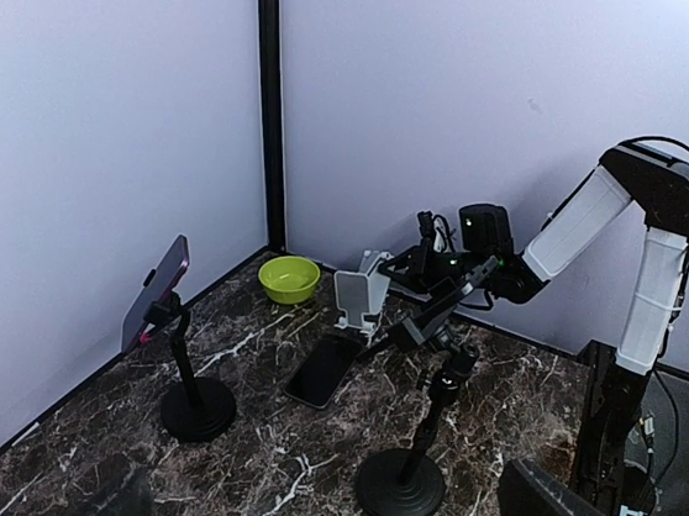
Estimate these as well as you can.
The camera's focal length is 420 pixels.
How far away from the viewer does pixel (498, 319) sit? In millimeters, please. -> The z-distance from the camera to pixel (498, 319) is 812 millimeters.
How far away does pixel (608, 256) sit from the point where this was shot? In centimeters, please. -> The camera is separated from pixel (608, 256) by 63.6 centimeters.
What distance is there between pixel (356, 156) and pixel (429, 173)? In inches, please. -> The Euclidean distance from pixel (356, 156) to pixel (429, 173) measures 5.9 inches.
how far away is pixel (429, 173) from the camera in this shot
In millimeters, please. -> Pixel (429, 173) lies at roughly 748 millimeters from the camera.
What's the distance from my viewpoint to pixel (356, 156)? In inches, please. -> Pixel (356, 156) sits 31.9 inches from the camera.
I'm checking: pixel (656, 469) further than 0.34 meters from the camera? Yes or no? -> yes
